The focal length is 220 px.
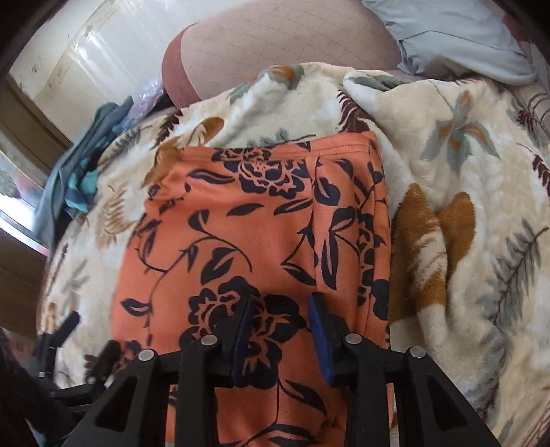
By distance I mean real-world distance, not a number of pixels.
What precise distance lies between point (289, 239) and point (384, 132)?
0.161 metres

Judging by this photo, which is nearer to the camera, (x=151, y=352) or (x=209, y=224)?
(x=151, y=352)

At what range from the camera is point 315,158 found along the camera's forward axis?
159 mm

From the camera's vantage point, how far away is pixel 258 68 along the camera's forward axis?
0.360 metres

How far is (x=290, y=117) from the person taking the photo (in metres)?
0.261

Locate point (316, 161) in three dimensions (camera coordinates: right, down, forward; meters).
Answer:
(0.030, -0.046, 0.152)

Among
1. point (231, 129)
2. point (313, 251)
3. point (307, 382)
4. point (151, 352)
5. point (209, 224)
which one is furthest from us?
point (231, 129)

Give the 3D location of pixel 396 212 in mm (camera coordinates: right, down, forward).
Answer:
(99, -10, 155)

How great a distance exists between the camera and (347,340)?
0.230ft

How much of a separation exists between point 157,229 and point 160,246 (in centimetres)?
2.0

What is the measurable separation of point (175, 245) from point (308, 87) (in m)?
0.279

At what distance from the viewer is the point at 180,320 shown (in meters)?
0.121

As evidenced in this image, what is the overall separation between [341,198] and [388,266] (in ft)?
0.162

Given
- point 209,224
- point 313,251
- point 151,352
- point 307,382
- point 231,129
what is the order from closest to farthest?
point 151,352 < point 307,382 < point 313,251 < point 209,224 < point 231,129

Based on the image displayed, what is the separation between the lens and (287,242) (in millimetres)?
130

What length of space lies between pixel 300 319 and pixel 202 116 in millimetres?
382

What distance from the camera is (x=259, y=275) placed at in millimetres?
123

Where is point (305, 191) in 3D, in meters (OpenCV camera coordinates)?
(0.021, -0.023, 0.150)

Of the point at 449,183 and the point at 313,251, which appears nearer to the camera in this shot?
the point at 313,251

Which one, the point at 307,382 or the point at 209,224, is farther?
the point at 209,224

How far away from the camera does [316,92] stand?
0.263 metres

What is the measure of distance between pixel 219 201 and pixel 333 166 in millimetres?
94

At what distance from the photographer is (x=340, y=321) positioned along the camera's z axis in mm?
85
